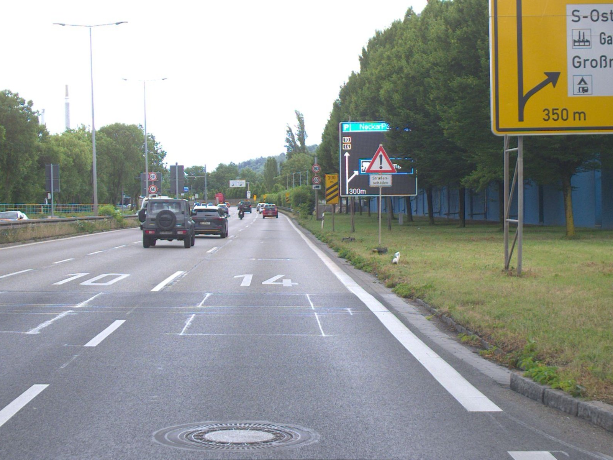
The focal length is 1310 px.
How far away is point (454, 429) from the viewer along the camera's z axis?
884 cm

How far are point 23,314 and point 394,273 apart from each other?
11.1m

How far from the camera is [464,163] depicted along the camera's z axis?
5470cm

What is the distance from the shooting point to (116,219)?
231 ft

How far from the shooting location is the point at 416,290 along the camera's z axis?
21761 millimetres

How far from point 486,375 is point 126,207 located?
6881 centimetres

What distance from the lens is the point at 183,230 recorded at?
43.8m

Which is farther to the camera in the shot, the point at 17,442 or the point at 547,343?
the point at 547,343

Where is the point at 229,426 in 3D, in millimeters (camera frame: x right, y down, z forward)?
(-522, 1318, 8885)

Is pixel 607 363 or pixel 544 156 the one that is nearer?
pixel 607 363

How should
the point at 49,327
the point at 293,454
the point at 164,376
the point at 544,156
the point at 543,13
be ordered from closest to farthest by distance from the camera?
the point at 293,454, the point at 164,376, the point at 49,327, the point at 543,13, the point at 544,156

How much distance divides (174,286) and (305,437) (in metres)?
14.7

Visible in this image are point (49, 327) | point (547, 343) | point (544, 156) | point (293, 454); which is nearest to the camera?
point (293, 454)

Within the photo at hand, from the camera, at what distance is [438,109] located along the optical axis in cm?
5500

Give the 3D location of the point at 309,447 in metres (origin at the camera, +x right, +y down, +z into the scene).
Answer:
(0.02, 1.34, 8.11)

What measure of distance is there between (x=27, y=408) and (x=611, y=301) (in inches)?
381

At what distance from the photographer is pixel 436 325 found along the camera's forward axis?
16.7 m

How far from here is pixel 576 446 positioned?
27.2 feet

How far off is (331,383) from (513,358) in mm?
2681

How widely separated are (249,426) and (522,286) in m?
12.0

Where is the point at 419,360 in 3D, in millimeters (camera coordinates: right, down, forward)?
(1083, 1244, 12606)

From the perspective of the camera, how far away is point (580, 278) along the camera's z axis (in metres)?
21.2
